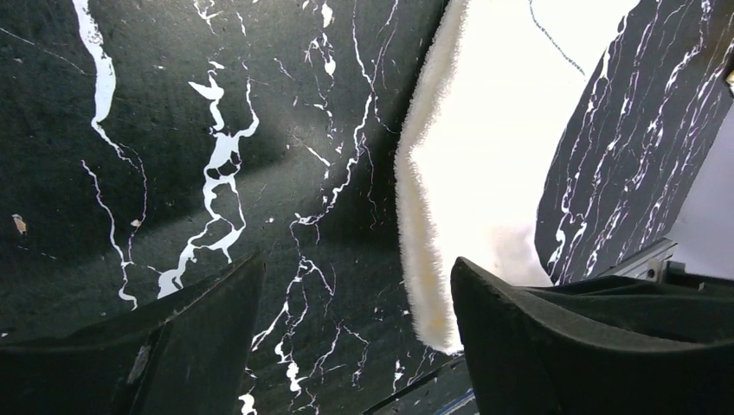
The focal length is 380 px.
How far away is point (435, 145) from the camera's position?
0.698 ft

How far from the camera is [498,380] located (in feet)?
0.307

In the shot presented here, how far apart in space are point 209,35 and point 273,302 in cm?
14.3

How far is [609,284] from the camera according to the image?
0.786 feet

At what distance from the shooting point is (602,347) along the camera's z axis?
0.175 ft

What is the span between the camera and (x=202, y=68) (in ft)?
0.487

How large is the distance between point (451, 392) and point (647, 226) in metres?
0.404

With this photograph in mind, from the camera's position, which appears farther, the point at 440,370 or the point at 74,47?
the point at 440,370

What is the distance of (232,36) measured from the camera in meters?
0.150

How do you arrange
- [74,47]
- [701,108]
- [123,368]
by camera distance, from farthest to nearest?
[701,108], [74,47], [123,368]

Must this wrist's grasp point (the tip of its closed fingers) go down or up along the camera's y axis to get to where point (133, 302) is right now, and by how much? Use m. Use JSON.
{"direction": "down", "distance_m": 0.024}

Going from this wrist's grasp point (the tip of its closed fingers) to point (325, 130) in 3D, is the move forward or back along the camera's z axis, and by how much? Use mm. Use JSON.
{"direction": "forward", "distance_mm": 41}

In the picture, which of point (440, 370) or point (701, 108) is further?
point (701, 108)

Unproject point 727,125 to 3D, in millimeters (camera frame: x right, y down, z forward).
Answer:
(560, -130, 564)

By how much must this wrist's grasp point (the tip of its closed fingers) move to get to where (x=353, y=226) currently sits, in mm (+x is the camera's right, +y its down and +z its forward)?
(-2, -10, 79)

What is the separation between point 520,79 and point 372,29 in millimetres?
114

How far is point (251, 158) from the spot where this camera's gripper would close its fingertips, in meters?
0.070

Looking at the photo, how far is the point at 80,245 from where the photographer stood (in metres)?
0.150

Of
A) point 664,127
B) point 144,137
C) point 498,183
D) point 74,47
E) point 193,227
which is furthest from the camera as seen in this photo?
point 664,127

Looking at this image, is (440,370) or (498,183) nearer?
(498,183)

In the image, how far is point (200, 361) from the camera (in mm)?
91

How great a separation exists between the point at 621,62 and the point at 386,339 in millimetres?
311

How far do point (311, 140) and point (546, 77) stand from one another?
0.178 metres

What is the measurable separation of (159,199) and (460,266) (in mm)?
127

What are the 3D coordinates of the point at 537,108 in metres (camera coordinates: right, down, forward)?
(0.125, -0.073, 0.264)

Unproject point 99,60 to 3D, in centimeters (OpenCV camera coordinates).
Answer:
(-9.1, -5.3, 13.0)

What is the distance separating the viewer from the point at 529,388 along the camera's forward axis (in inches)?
3.01
